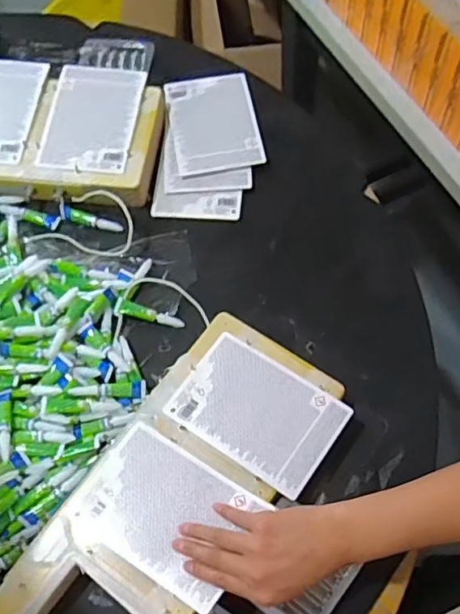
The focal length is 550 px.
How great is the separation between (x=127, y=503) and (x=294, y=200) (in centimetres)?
44.4

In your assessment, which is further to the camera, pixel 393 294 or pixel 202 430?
pixel 393 294

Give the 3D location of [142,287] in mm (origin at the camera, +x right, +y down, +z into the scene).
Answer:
(-105, -19, 685)

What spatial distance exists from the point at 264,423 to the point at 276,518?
13.9 cm

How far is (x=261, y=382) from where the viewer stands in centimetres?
58.0

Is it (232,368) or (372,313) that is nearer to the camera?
(232,368)

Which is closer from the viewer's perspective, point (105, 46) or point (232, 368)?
point (232, 368)

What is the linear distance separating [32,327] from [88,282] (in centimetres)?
8.4

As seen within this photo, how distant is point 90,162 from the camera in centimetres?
73.9

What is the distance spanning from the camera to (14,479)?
564 mm

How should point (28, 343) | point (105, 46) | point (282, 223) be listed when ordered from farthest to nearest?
point (105, 46)
point (282, 223)
point (28, 343)

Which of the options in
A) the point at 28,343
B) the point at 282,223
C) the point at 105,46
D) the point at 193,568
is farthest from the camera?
the point at 105,46

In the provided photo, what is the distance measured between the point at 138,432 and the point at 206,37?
129.9cm

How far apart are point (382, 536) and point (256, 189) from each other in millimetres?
481

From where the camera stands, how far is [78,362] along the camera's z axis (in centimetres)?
62.9

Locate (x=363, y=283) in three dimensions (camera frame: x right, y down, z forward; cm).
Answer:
(16.7, -2.5, 68.9)

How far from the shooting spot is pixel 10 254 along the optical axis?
0.711m

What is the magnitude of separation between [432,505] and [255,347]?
26.0cm

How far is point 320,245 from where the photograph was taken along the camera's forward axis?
2.380ft

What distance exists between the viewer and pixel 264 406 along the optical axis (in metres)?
0.567

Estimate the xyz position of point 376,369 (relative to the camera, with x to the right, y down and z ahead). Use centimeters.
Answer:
(17.0, 7.5, 61.9)

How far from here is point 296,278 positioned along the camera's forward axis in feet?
2.304

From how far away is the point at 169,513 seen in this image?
1.634 ft
